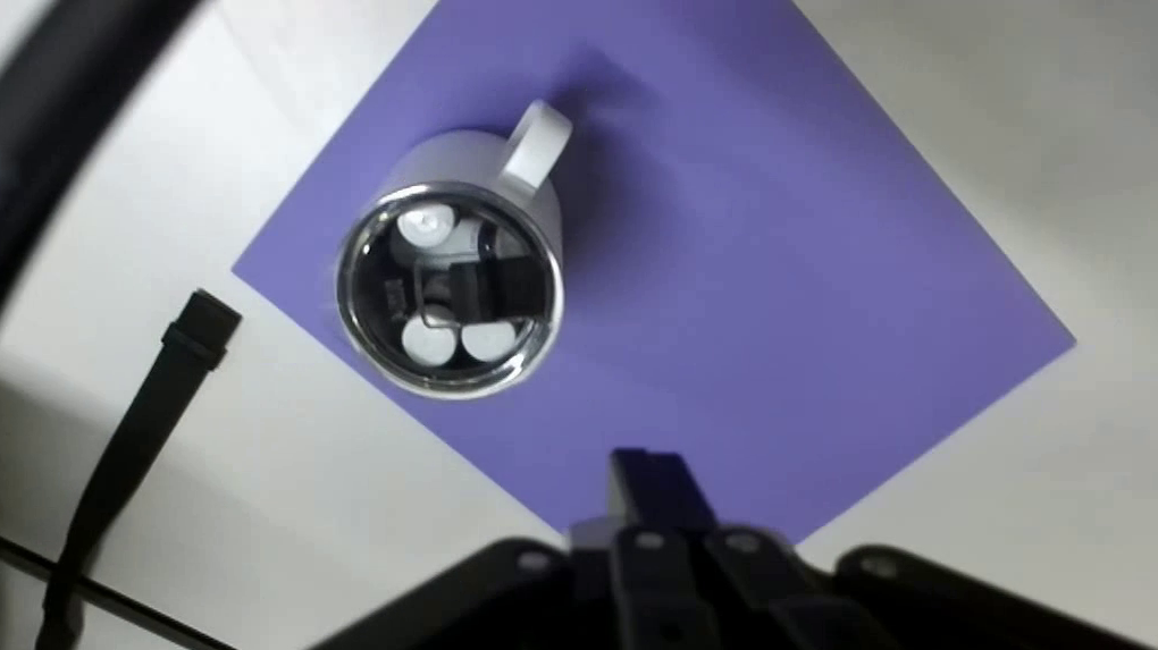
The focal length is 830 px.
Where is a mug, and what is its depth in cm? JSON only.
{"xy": [453, 242], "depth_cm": 31.1}
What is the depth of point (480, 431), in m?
0.450
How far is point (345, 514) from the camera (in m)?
0.484
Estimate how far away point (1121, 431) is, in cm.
42.9
